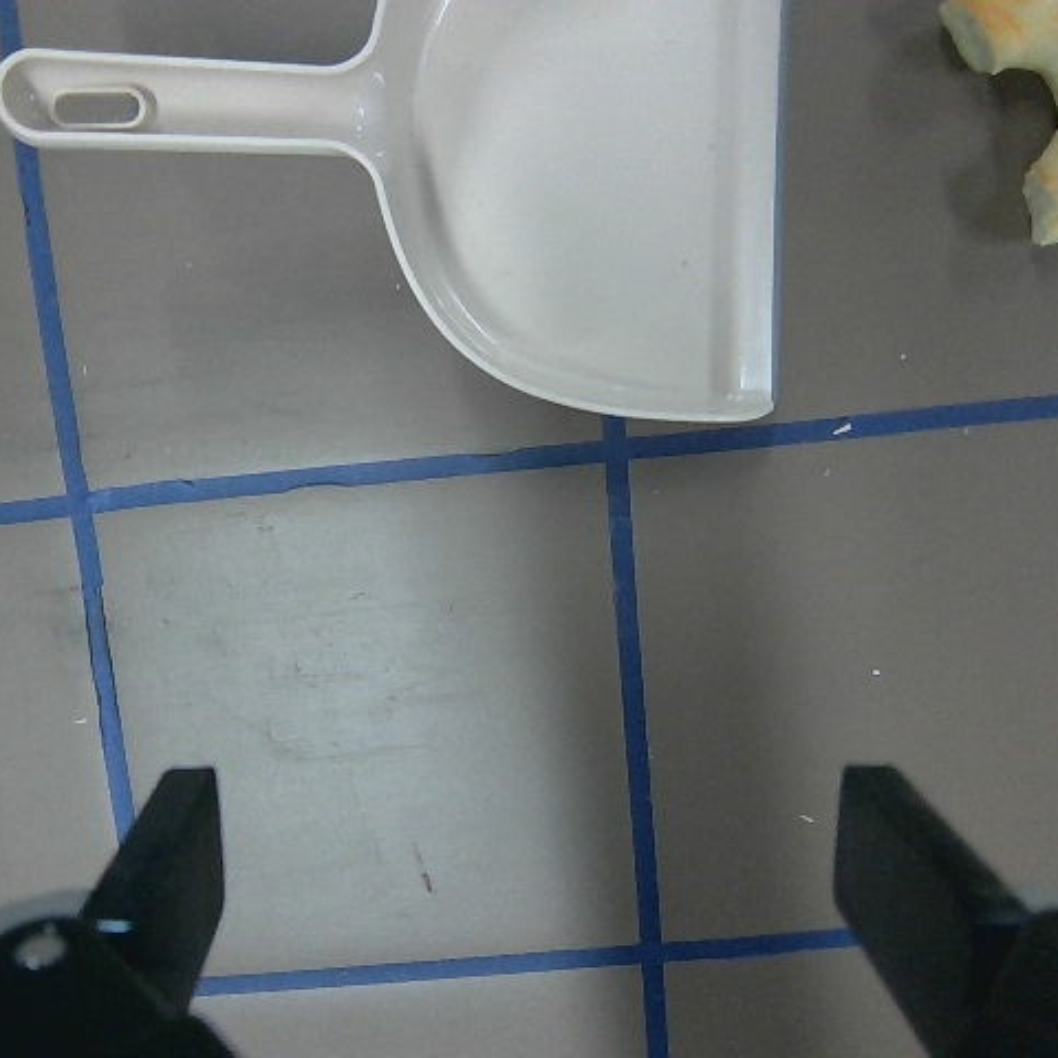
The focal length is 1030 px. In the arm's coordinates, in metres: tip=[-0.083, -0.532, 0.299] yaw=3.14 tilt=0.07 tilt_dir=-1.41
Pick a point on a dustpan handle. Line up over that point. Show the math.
Dustpan handle: pixel (102, 100)
Spot straight below the gripper: (507, 522)
Error right in the picture ≈ -0.138 m
Error up in the picture ≈ 0.161 m
Picture right, in the arm's axes = (cos(yaw), sin(yaw)) = (cos(3.14), sin(3.14)) = (-1.000, 0.002)
Picture up, in the arm's axes = (-sin(yaw), cos(yaw)) = (-0.002, -1.000)
Move = error right * picture right + error up * picture up = -0.138 * (-1.000, 0.002) + 0.161 * (-0.002, -1.000) = (0.138, -0.161) m
Target = tip + move = (-0.083, -0.532) + (0.138, -0.161) = (0.055, -0.693) m
Length of the move = sqrt(0.138^2 + (-0.161)^2) = 0.212 m
Already lined up (within 0.02 m)? 0.212 >= 0.02, so no
